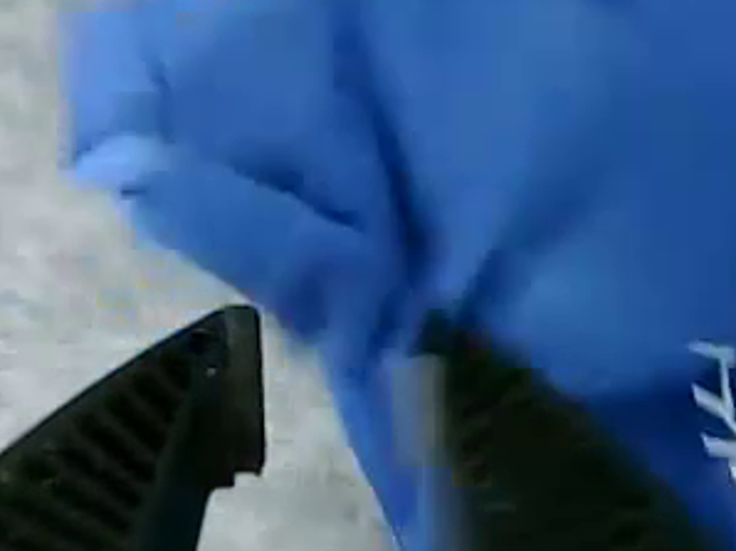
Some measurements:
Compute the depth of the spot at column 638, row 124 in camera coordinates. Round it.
The depth of the spot at column 638, row 124 is 17 centimeters.
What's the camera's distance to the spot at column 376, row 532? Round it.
The spot at column 376, row 532 sits 23 centimeters from the camera.
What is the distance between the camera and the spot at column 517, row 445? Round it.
The camera is separated from the spot at column 517, row 445 by 11 centimeters.
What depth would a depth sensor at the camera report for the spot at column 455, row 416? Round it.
In this image, the depth of the spot at column 455, row 416 is roughly 11 centimeters.
